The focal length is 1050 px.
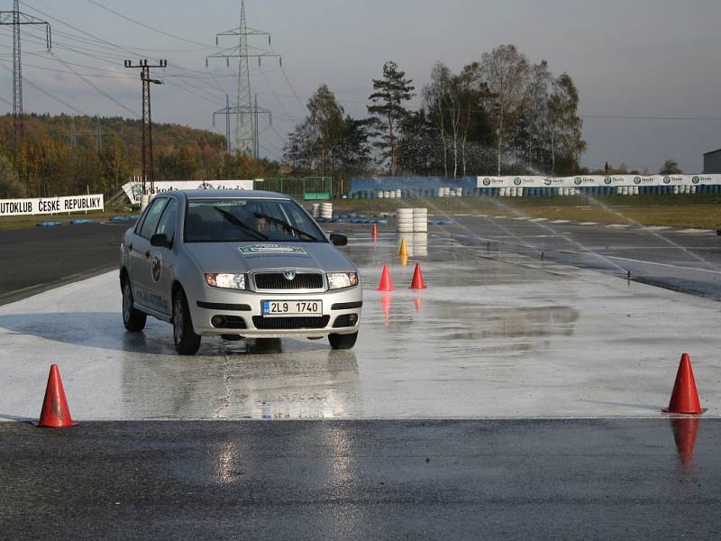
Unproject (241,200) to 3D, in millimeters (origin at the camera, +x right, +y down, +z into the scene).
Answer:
(-1340, -784, 11812)

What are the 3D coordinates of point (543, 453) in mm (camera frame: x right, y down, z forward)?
(1141, 1141, 6582)

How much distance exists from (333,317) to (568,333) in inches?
127

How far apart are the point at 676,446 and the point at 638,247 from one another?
77.1 ft

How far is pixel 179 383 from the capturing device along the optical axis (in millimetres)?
9102

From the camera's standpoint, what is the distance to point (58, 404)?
7.41 metres

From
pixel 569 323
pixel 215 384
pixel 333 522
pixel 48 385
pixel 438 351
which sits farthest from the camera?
pixel 569 323

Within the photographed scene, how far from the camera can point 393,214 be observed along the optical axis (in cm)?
6750

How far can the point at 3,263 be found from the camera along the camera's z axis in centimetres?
2486

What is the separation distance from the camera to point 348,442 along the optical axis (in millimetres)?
6883

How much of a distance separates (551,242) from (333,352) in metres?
22.7

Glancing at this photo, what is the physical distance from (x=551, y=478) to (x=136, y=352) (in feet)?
19.7

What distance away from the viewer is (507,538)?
4871mm

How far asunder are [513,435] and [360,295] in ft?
12.1

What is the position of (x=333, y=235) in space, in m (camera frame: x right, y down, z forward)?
(-0.32, -0.40, 12.16)

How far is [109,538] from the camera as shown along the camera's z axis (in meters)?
4.89

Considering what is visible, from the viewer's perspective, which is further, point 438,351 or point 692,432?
point 438,351

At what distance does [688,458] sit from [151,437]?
11.4ft

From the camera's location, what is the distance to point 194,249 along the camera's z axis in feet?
35.6

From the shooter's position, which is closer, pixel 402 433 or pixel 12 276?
pixel 402 433

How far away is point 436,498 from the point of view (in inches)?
219

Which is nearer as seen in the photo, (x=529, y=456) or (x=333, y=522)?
(x=333, y=522)

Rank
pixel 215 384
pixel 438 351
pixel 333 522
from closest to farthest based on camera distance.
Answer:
1. pixel 333 522
2. pixel 215 384
3. pixel 438 351
